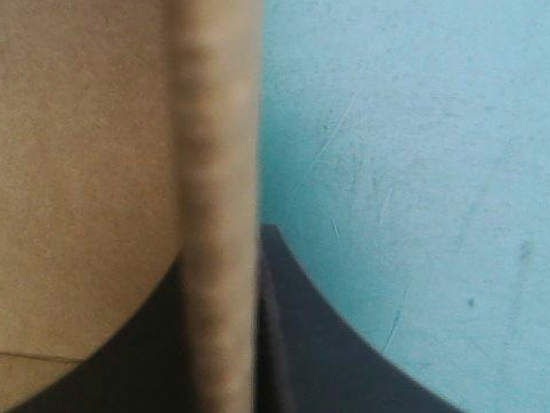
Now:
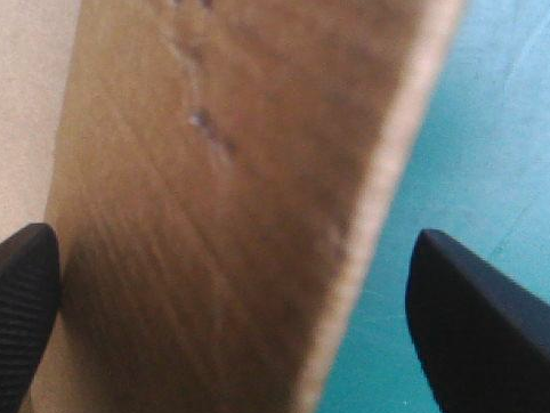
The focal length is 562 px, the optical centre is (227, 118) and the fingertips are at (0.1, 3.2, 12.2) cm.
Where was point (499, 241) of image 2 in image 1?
[397, 307]
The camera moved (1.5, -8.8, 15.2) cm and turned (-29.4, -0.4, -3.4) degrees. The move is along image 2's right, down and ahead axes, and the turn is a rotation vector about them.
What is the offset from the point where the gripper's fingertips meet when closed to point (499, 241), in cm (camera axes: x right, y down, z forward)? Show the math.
Match in image 1: (397, 307)
Lens distortion: small
Without the rotation = (397, 307) rotated by (29.4, 0.4, 3.4) degrees = (392, 20)
Parallax in y = 20 − 241 = -221 px
Pixels from centre = 20 − 118 = -98 px
Depth = (focal length × move down − pixels from centre × move ahead) / parallax = (562 × (-8.8) − (-98) × 15.2) / (-221) = (-4945.6 − (-1489.6)) / (-221) = -3456 / (-221) = 15.6 cm
Right of the camera = (x − centre x) × depth / focal length = (499 − 227) × 15.6 / 562 = 7.6 cm
Down from the camera = (y − centre y) × depth / focal length = (241 − 118) × 15.6 / 562 = 3.4 cm
From the fingertips = (right, down, depth) − fingertips = (7.6, 3.4, 15.6) − (0.1, 3.2, 12.2) = (7.5, 0.2, 3.4) cm
Between the fingers? no
